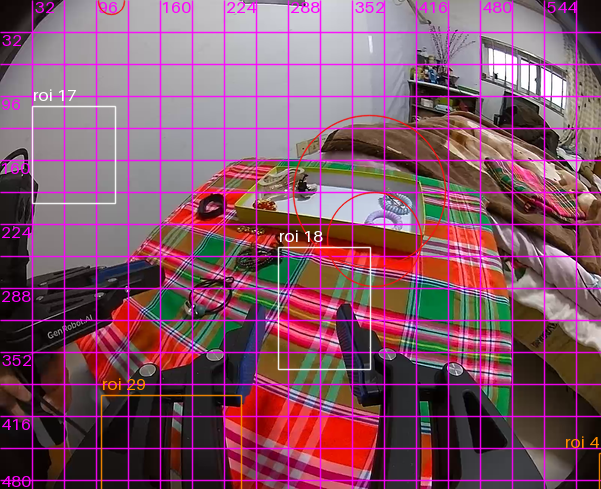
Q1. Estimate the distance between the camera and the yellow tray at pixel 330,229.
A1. 302 millimeters

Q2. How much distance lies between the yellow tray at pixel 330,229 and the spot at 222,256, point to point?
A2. 154 millimeters

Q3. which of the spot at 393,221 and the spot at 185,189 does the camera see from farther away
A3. the spot at 185,189

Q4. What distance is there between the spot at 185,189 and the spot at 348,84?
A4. 1215 millimeters

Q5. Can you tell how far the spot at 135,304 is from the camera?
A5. 259 millimeters

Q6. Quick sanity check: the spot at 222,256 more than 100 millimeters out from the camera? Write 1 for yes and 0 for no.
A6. 1

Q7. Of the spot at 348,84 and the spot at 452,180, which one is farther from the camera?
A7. the spot at 348,84

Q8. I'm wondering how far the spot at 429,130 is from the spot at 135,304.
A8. 922 millimeters

